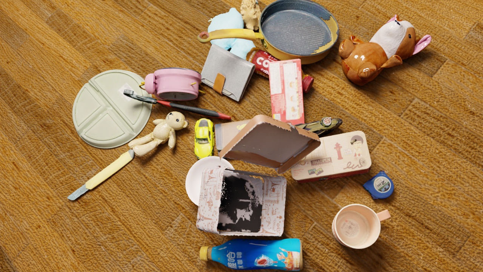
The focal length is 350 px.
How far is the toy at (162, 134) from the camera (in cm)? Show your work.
Endpoints: (137, 156), (183, 114)
True size ≈ 15.4 cm
Size in the image = √((183 - 137)² + (156 - 114)²) = 62 px
Distance from the camera = focal length × true size / size in the image = 350 × 15.4 / 62 = 86.9 cm
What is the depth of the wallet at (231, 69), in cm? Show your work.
Endpoints: (205, 62), (248, 83)
True size ≈ 12.2 cm
Size in the image = √((248 - 205)² + (83 - 62)²) = 48 px
Distance from the camera = focal length × true size / size in the image = 350 × 12.2 / 48 = 89.0 cm
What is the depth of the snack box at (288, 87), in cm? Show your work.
Endpoints: (289, 59), (293, 124)
True size ≈ 15.4 cm
Size in the image = √((293 - 289)² + (124 - 59)²) = 65 px
Distance from the camera = focal length × true size / size in the image = 350 × 15.4 / 65 = 82.9 cm
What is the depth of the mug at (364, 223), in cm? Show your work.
Endpoints: (334, 217), (390, 217)
True size ≈ 11.2 cm
Size in the image = 390 - 334 = 56 px
Distance from the camera = focal length × true size / size in the image = 350 × 11.2 / 56 = 70.0 cm
